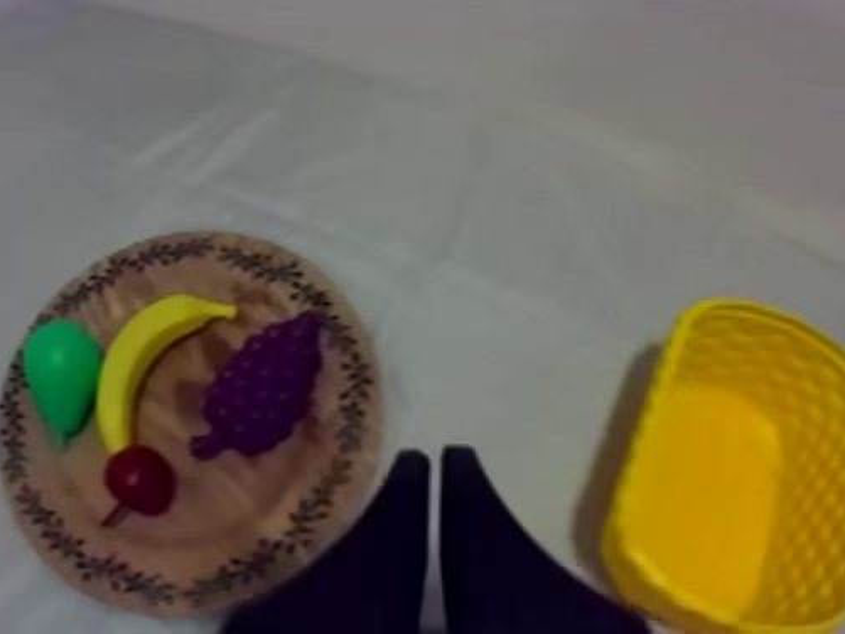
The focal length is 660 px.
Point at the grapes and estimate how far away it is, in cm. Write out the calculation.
Pixel: (265, 388)
Endpoints: (244, 453), (277, 322)
Span in the image = sqrt((277 - 244)^2 + (453 - 322)^2) = 135 px
Real span: about 9.2 cm
Depth = focal length * real span / span in the image = 660 * 9.2 / 135 = 45.0 cm
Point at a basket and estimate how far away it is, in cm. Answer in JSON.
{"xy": [742, 466], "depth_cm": 46.8}
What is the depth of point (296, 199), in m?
0.545
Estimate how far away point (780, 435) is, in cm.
47.8
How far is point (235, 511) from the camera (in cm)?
40.8
